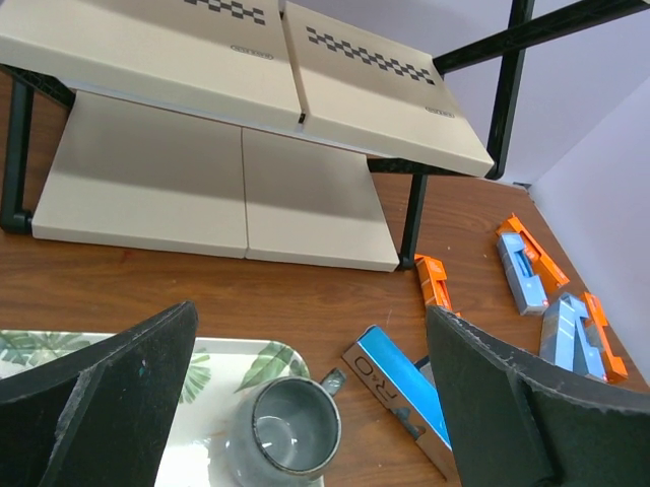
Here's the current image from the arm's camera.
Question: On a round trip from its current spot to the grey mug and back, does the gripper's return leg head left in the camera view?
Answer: No

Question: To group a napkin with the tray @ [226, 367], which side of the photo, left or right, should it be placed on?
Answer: Left

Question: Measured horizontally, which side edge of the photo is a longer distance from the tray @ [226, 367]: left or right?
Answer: Right

